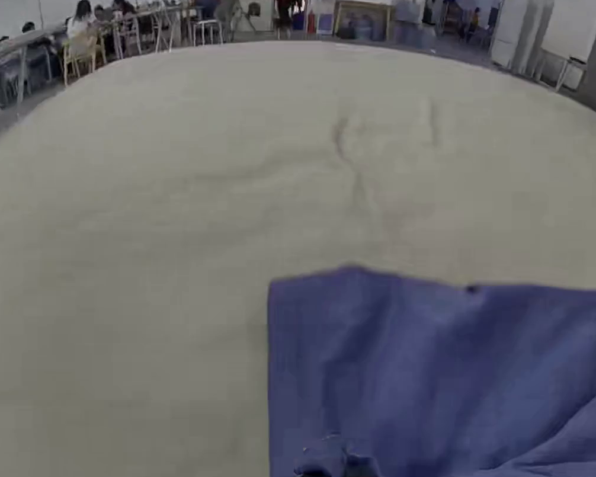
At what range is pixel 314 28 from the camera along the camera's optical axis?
5884 mm

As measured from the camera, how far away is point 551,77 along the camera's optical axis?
5504 mm

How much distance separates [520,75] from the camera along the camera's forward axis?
5224 millimetres

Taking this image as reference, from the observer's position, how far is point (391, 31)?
542.9cm

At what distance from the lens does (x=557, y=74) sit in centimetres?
538.6

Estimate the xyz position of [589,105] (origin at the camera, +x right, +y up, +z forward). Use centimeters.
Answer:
(118.7, 68.1, 103.5)

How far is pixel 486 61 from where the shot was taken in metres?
5.706

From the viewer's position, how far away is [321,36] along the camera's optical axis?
18.600 ft

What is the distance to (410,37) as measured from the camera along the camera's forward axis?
5.372m

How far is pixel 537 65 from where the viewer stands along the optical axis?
200.21 inches
